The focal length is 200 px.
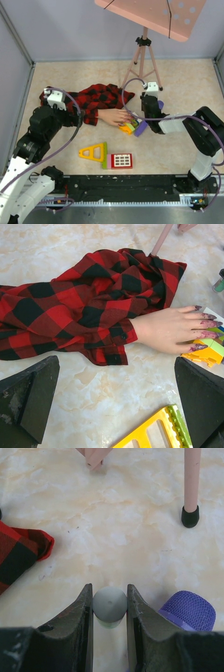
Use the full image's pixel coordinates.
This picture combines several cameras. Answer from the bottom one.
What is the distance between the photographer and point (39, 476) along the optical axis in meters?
0.260

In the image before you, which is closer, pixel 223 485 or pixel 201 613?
pixel 201 613

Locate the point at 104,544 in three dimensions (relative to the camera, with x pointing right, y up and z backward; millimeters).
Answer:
(-8, 17, -227)

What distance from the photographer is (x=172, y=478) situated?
267 mm

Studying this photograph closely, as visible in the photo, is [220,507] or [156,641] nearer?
[156,641]

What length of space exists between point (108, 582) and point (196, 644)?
17.9 centimetres

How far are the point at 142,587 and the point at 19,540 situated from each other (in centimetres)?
12.8

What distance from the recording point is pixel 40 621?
0.638ft

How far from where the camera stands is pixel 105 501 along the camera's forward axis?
249 millimetres

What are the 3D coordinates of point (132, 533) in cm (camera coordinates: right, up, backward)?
(2.4, 3.0, -23.3)

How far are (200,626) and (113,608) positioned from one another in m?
0.075

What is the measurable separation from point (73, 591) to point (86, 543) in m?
0.056

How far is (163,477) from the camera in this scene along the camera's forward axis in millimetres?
267

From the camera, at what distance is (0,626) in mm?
192

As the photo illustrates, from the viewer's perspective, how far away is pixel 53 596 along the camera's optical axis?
0.204 m

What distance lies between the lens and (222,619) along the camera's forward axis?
200 millimetres
